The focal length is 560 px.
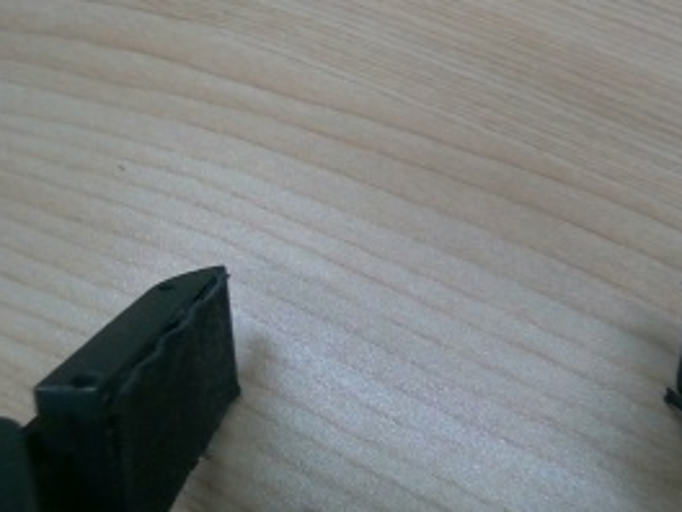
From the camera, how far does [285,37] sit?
0.160m

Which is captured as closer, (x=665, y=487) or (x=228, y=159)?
(x=665, y=487)

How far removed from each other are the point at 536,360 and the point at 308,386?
0.156 feet

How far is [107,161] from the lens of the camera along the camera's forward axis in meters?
0.147

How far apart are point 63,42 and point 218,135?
56mm

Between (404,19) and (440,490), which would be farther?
(404,19)

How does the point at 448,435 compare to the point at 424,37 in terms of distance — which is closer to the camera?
the point at 448,435

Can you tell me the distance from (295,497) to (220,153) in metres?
0.083

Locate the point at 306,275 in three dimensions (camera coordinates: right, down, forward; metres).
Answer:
(-0.007, 0.004, 0.128)

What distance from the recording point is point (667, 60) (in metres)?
0.142

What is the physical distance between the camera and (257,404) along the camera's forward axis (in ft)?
0.383

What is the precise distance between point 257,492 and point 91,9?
14.2 cm

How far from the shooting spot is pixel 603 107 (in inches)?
5.45

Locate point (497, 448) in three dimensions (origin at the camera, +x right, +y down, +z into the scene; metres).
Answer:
(0.031, 0.038, 0.107)

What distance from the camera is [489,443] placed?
108mm

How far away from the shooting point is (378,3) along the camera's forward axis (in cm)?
16.2

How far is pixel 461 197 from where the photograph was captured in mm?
132

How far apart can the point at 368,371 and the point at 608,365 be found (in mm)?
50

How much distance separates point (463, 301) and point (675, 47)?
96 millimetres

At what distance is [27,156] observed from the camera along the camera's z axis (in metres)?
0.151

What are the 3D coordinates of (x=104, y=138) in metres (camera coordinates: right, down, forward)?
(-0.059, -0.030, 0.151)
